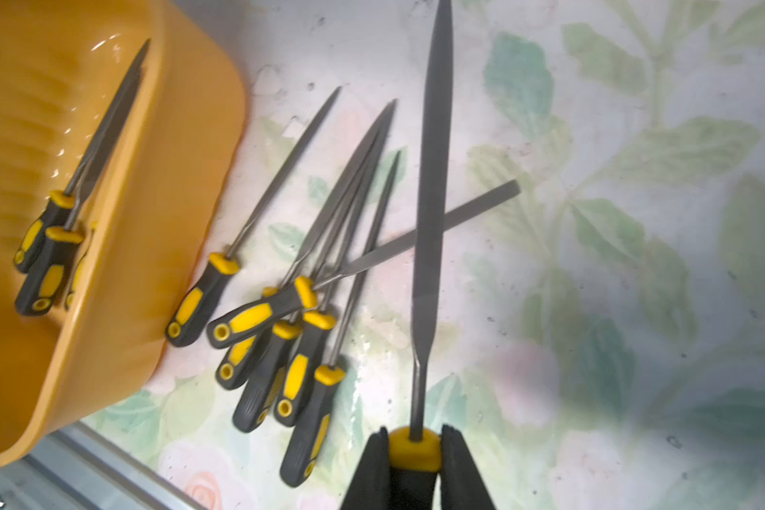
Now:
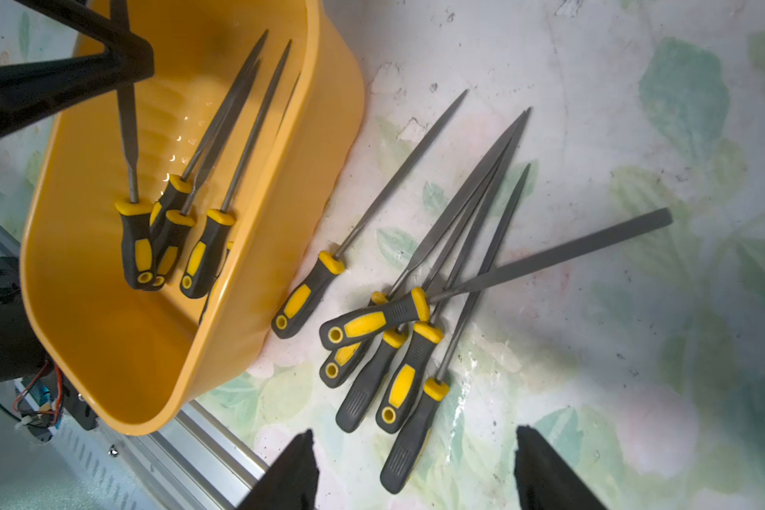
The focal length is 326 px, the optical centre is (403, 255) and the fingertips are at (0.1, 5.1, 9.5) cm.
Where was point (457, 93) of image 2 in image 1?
[331, 90]
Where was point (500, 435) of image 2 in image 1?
[396, 412]
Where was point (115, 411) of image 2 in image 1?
out of view
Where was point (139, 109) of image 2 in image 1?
[7, 122]
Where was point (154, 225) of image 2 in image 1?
[34, 244]
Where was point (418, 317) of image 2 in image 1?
[303, 305]
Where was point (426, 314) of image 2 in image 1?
[312, 300]
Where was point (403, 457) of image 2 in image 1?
[300, 448]
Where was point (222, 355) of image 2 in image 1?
[99, 367]
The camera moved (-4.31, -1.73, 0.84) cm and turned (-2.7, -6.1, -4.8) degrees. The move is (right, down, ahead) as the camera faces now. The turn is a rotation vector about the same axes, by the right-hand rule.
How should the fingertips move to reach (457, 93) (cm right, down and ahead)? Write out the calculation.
In image 1: (331, 90)
Lens distortion: small
With the camera's turn undone = (331, 90) rotated by (2.7, 6.1, 4.8) degrees = (380, 69)
Disparity in x = 380 - 457 = -77 px
Pixels from centre = 380 - 403 = -23 px
Depth = (focal length * move right - pixels from centre * move ahead) / disparity = (326 * (-4.31) - (-23) * 0.84) / (-77) = (-1405.06 - (-19.32)) / (-77) = -1385.74 / (-77) = 18.0 cm
Right of the camera ≈ 3.0 cm
Down from the camera ≈ -8.4 cm
From the fingertips = (right, down, depth) - fingertips = (3.0, -8.4, 18.0) - (0.1, 5.1, 9.5) = (2.9, -13.5, 8.5) cm
Would closing now pinch that exact spot? no
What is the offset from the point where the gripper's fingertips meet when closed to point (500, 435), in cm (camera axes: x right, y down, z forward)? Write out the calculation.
In image 1: (396, 412)
Lens distortion: small
With the camera's turn undone = (396, 412) rotated by (2.7, 6.1, 4.8) degrees = (418, 394)
Disparity in x = 418 - 500 = -82 px
Pixels from centre = 418 - 403 = 15 px
Depth = (focal length * move right - pixels from centre * move ahead) / disparity = (326 * (-4.31) - 15 * 0.84) / (-82) = (-1405.06 - 12.6) / (-82) = -1417.66 / (-82) = 17.3 cm
Right of the camera ≈ 5.1 cm
Down from the camera ≈ 8.9 cm
From the fingertips = (right, down, depth) - fingertips = (5.1, 8.9, 17.3) - (0.1, 5.1, 9.5) = (5.0, 3.8, 7.8) cm
Would closing now pinch that exact spot? no
